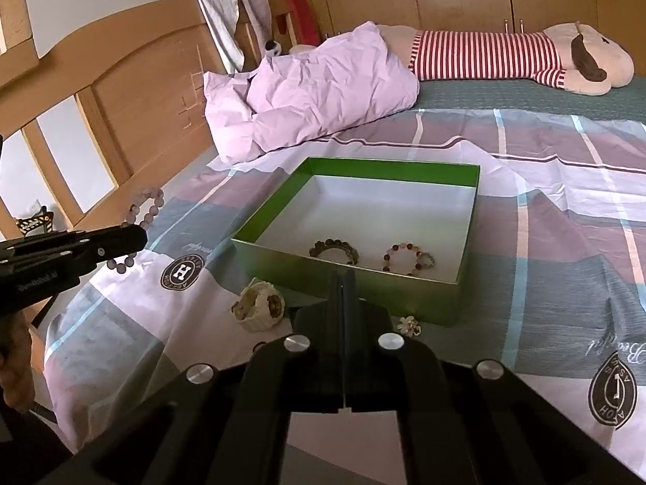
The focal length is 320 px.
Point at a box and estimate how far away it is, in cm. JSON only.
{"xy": [374, 205], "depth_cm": 48.9}
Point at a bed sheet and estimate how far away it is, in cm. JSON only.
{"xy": [569, 313], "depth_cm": 25.9}
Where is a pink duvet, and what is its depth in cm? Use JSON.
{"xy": [349, 82], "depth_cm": 74.1}
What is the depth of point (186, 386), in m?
0.060
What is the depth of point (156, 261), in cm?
48.4
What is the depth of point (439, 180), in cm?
43.5
